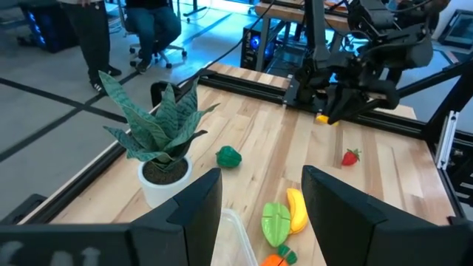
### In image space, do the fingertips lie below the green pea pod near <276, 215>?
No.

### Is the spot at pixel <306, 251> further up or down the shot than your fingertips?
Down.

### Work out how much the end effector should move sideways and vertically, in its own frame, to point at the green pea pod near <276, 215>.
Right by 0.056 meters, down by 0.221 meters.

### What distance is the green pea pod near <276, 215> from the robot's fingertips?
0.339 meters.

